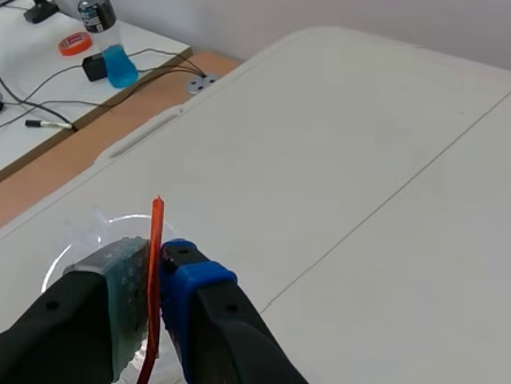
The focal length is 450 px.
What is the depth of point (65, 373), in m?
0.085
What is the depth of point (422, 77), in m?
0.447
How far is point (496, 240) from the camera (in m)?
0.317
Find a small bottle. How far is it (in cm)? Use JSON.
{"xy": [94, 7], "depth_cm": 89.3}
